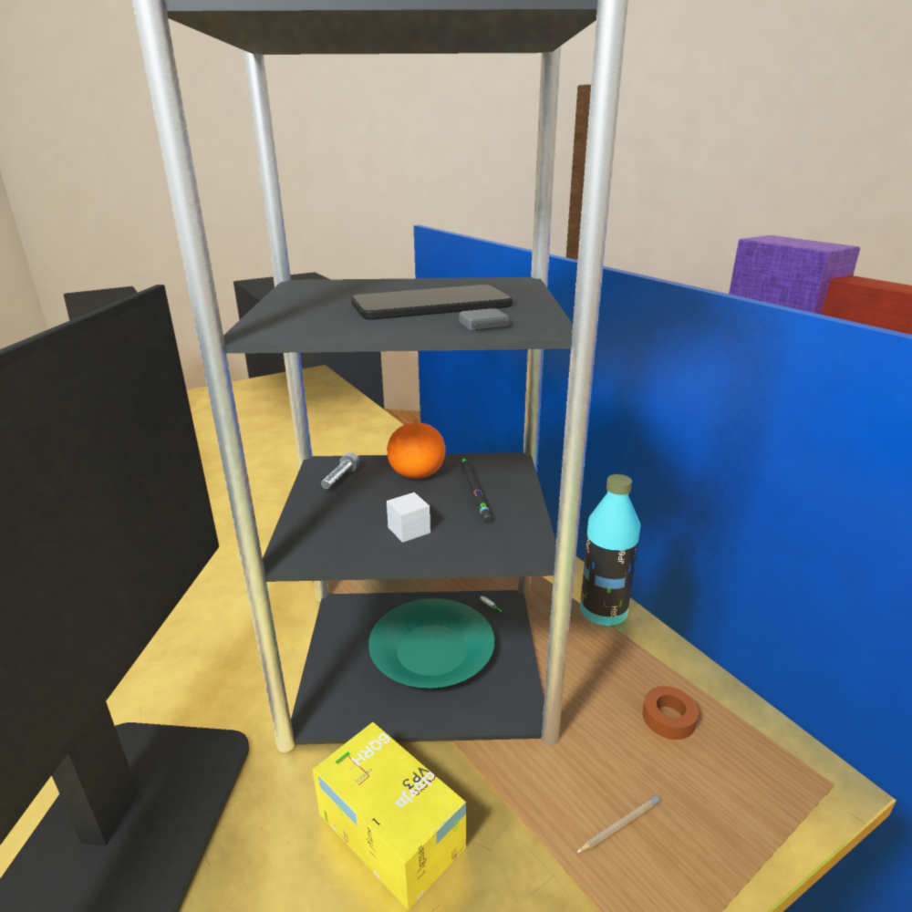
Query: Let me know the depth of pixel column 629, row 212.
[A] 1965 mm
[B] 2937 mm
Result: [B] 2937 mm
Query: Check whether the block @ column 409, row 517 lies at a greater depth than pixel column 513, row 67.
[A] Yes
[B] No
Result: [B] No
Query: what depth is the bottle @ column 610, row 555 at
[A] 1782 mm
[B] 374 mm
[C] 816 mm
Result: [C] 816 mm
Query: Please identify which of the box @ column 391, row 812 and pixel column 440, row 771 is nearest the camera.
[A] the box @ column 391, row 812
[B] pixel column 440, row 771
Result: [A] the box @ column 391, row 812
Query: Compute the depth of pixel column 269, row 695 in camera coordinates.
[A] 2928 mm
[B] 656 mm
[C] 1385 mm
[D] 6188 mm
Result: [B] 656 mm
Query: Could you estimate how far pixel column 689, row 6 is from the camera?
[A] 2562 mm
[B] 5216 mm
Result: [A] 2562 mm
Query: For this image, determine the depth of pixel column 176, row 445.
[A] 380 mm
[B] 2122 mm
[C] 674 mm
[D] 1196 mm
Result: [C] 674 mm
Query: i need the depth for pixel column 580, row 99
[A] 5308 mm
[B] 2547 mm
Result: [B] 2547 mm
